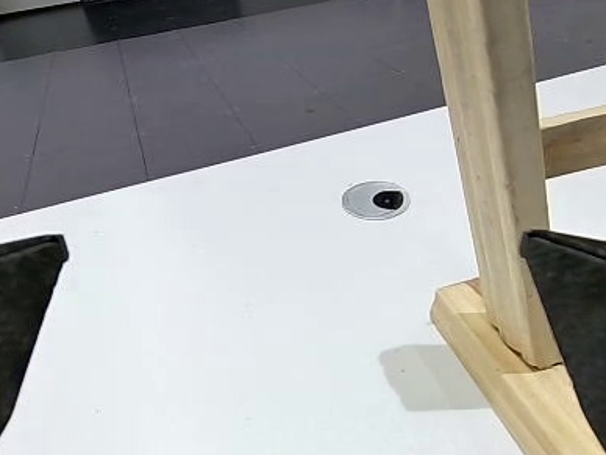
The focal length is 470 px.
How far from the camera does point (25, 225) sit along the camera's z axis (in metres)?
0.452

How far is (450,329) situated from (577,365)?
21.3 cm

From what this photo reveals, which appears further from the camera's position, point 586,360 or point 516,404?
point 516,404

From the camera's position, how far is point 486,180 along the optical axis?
0.634 ft

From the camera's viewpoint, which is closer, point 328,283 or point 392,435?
point 392,435

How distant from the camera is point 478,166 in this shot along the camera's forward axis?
0.194 metres

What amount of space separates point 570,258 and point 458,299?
21.6 centimetres

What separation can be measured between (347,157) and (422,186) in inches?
3.88

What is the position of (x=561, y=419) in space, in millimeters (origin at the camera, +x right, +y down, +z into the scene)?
(120, 89, 213)

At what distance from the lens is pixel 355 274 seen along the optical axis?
0.351 m

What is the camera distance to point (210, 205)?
1.473 ft

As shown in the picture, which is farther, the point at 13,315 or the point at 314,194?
the point at 314,194

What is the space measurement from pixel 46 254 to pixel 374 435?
0.204 meters

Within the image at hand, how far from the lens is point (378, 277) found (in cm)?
34.5

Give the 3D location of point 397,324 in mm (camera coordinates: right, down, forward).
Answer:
(62, 63, 306)

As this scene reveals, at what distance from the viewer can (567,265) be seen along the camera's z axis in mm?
80

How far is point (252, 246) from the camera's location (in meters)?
0.392

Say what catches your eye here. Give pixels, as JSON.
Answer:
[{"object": "round cable grommet", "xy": [377, 199]}]
